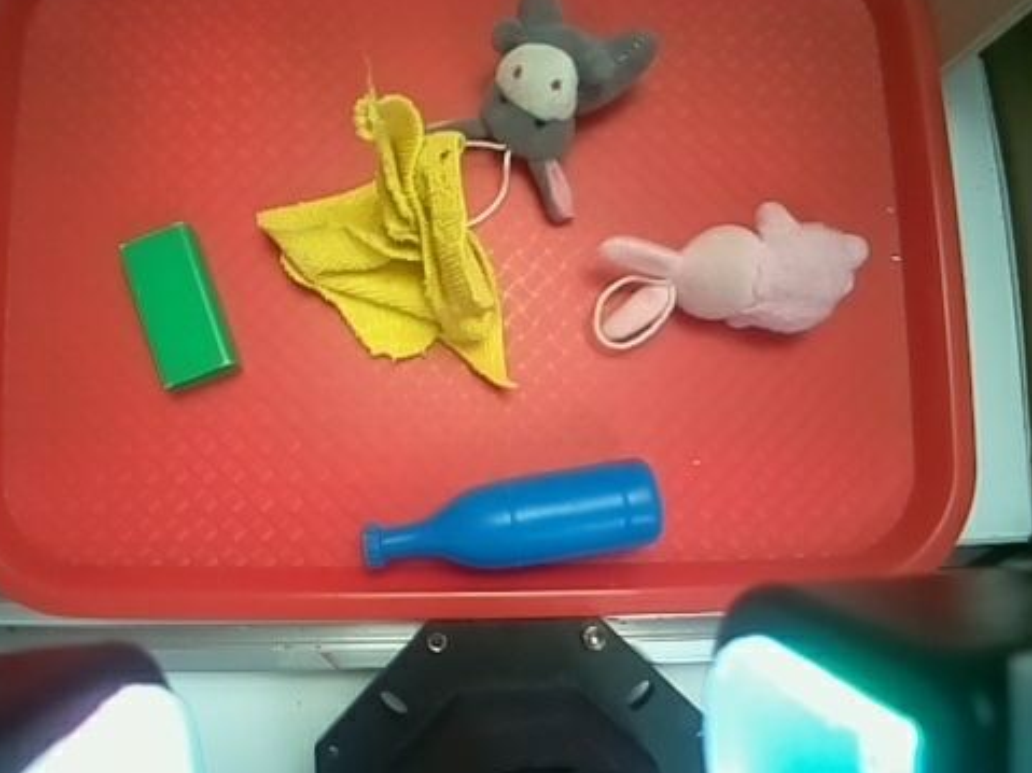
Quick one: depth of the cloth?
A. 0.540 m B. 0.375 m C. 0.181 m D. 0.260 m
-> D. 0.260 m
I'm curious how wide the bottle toy @ (524,517) is.
A. 0.056 m B. 0.031 m
-> B. 0.031 m
Could you tell me how far apart the bottle toy @ (524,517) and the tray @ (22,558) really are?
A. 0.135 m B. 0.193 m
-> B. 0.193 m
What's the block's width?
A. 0.016 m B. 0.031 m C. 0.008 m
-> B. 0.031 m
How long does the block measure from end to end?
A. 0.062 m B. 0.031 m
-> A. 0.062 m
